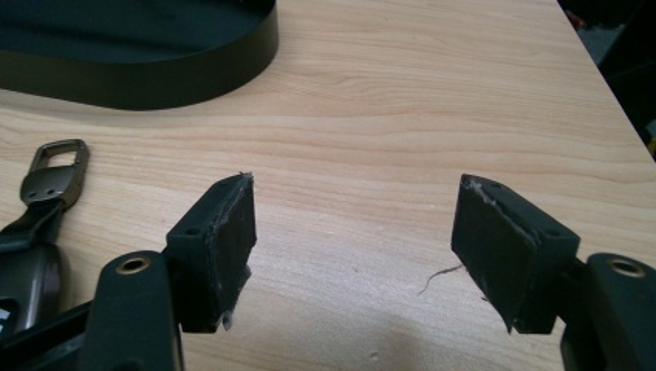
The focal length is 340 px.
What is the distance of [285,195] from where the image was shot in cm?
15.8

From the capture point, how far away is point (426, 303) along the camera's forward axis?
5.05 inches

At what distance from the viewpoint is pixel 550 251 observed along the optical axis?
2.53 inches

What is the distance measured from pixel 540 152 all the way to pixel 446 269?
0.099 metres

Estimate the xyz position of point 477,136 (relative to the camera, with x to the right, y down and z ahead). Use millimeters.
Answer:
(85, -27, 190)

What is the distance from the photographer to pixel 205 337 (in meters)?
0.117

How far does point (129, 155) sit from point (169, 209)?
1.73 inches

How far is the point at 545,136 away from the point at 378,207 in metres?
0.115

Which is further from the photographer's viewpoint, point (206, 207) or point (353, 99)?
point (353, 99)

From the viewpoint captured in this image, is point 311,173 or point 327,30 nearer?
point 311,173

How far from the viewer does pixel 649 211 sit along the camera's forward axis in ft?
0.530

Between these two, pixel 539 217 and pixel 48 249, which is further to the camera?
pixel 48 249

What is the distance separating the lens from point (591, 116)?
8.12 inches

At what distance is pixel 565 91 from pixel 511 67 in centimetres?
3.9

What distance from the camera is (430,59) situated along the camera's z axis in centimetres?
24.0

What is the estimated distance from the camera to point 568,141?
0.191 metres

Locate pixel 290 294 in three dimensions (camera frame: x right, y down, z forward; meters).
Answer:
(-0.014, 0.042, 0.128)
